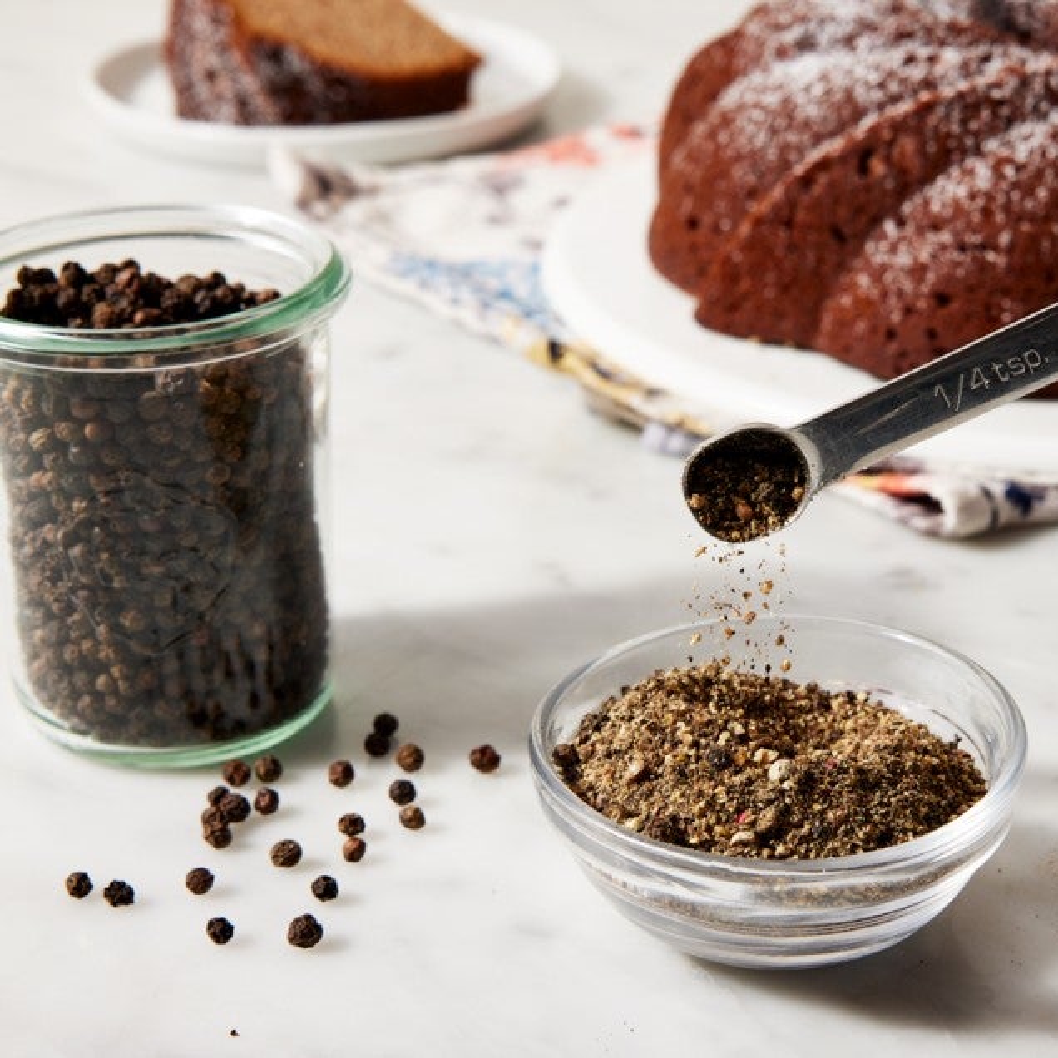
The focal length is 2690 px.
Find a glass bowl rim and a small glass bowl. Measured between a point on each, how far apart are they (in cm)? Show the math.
Glass bowl rim: at (792, 869), depth ≈ 37.4 cm
Small glass bowl: at (812, 885), depth ≈ 37.6 cm
Offset across the image ≈ 0.4 cm
Depth offset = 37.6 - 37.4 = 0.2 cm
Straight-line distance = sqrt(offset across the image^2 + depth offset^2) = sqrt(0.4^2 + 0.2^2) = 0.4 cm
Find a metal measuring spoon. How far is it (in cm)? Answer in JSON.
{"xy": [942, 395], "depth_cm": 40.7}
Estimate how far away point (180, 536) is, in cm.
42.4
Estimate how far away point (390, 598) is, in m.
0.50
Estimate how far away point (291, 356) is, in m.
0.43
